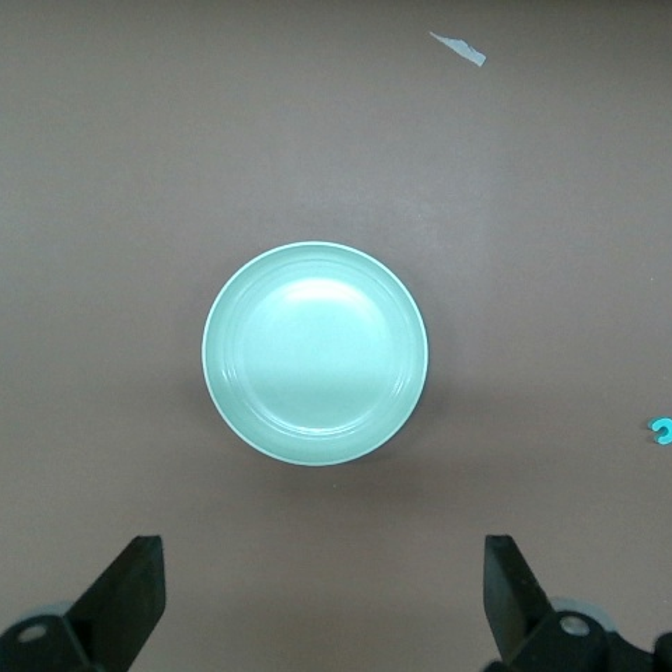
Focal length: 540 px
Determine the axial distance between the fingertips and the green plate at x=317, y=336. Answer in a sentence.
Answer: The approach-axis offset between the TCP and the green plate at x=317, y=336 is 33.5 centimetres.
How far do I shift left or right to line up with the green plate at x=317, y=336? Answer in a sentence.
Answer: Taken left-right from the claw, the green plate at x=317, y=336 is located 2.9 centimetres to the left.
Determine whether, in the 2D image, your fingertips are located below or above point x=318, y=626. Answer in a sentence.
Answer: The fingertips appear above point x=318, y=626 in the 2D image.
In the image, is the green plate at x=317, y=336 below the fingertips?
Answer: No.
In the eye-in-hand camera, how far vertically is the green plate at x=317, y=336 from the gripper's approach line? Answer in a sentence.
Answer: For the arm to point straight at the green plate at x=317, y=336, its up/down shift in the gripper's own frame is 3.8 centimetres up.
